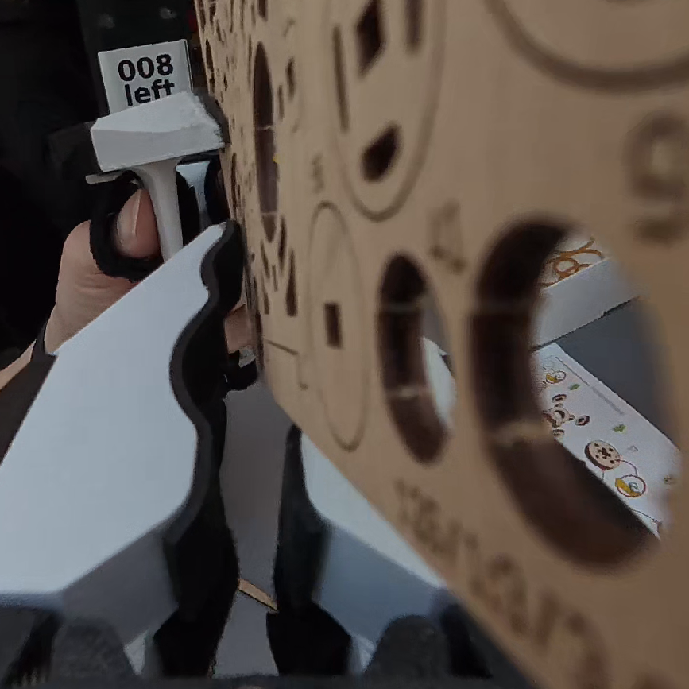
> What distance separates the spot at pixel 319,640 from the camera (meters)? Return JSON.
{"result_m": 0.281}
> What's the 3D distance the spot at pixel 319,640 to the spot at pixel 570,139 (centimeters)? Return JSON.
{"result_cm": 28.0}
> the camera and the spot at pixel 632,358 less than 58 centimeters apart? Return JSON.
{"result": true}
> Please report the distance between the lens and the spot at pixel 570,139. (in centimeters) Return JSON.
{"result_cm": 3.6}
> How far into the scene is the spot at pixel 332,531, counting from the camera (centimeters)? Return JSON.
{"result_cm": 7.3}
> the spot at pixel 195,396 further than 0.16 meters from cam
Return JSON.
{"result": false}
